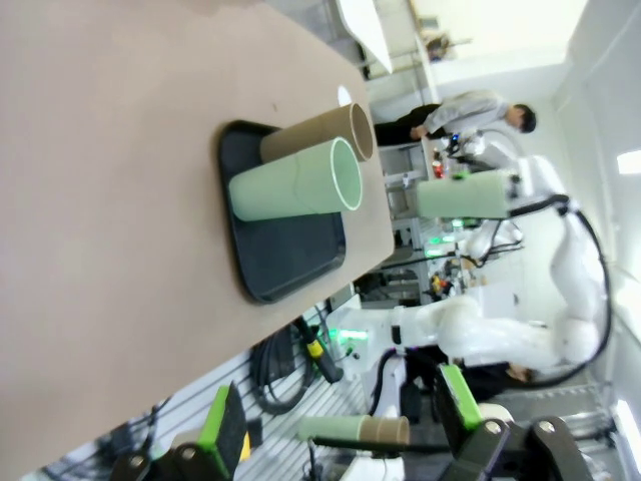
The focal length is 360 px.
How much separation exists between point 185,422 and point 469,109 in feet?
7.39

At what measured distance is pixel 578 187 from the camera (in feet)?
12.54

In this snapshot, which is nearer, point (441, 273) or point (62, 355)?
point (62, 355)

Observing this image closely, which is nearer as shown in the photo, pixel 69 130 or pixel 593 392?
pixel 69 130

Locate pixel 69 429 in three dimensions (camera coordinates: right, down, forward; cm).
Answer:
(-21.6, 15.7, 23.2)

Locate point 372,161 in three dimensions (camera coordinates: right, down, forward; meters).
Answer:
(0.148, -0.243, 1.027)

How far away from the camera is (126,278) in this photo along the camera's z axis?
0.32 metres

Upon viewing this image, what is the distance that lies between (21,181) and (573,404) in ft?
14.12

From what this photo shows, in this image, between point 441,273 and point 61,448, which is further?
point 441,273

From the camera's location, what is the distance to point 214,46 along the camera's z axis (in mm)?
463

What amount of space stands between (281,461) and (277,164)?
25.15 inches

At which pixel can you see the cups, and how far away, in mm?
(295, 182), 407 mm

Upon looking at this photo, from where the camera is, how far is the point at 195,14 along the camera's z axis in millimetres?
427

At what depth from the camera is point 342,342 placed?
962 millimetres

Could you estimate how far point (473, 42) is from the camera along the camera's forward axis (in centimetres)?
381.9

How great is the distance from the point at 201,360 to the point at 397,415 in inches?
39.70

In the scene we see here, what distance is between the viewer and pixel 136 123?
1.120 ft

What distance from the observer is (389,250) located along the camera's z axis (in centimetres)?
106.4
